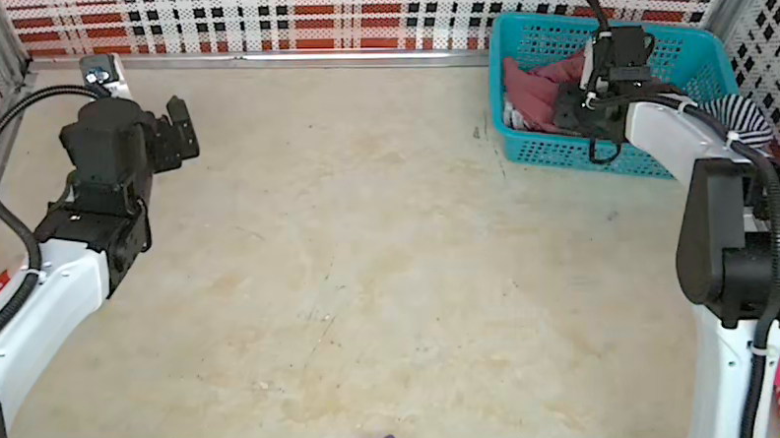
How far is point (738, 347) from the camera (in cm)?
61.0
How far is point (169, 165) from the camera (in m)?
0.796
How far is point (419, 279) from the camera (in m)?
0.994
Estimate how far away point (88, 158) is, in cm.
64.0
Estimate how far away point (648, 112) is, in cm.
75.5
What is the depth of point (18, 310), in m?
0.521
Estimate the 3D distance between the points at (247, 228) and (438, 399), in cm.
34.8
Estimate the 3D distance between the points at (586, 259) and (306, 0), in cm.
59.7
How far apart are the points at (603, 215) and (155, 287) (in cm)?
64.0
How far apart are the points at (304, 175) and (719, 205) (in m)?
0.614
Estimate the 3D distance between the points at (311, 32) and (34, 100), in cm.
64.2
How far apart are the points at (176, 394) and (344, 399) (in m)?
0.206
